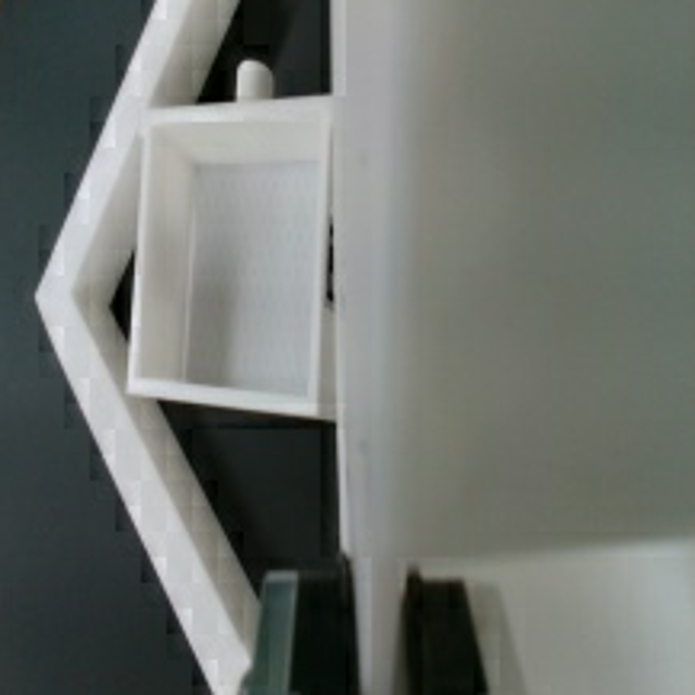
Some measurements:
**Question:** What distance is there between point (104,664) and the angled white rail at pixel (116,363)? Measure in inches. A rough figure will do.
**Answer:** Around 4 inches.

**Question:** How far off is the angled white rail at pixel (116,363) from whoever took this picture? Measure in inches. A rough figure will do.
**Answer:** Approximately 11 inches.

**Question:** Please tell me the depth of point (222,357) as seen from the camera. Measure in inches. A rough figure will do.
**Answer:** The depth is 11 inches.

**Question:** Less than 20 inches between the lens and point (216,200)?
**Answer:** yes

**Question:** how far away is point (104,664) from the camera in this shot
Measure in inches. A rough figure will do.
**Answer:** Point (104,664) sits about 12 inches away.

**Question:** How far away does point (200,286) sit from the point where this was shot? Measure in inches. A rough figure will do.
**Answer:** Looks like 11 inches.

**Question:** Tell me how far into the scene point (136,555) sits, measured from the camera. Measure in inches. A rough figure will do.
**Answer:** That's 12 inches.

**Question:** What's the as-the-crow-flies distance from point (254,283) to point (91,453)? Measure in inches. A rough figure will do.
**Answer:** About 5 inches.

